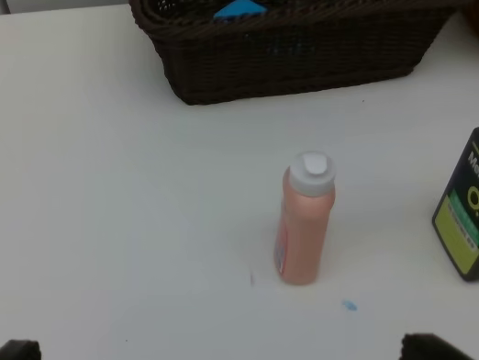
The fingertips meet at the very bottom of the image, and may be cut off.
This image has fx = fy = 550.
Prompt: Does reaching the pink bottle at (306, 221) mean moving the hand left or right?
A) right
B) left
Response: A

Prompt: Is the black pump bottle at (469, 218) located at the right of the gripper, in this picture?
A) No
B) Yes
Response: B

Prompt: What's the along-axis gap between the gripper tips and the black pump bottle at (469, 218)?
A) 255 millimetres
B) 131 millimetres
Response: A

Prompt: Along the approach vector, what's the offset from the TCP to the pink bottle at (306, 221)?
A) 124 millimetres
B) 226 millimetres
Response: B

